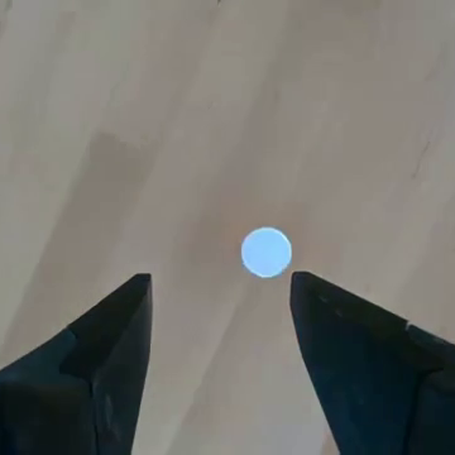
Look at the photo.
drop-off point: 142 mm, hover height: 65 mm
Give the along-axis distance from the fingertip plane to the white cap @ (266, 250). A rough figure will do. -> Close to 4 inches.
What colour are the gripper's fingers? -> The gripper's fingers are black.
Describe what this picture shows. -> Two dark gripper fingers are held over a pale wooden surface with a small, round, whitish-blue disc lying on it.
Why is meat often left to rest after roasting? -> Resting lets the juices settle back through the meat, so less is lost when it is carved.
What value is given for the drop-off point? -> 142 mm
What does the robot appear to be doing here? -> It seems to be reaching down towards a small round object, perhaps to pick it up.
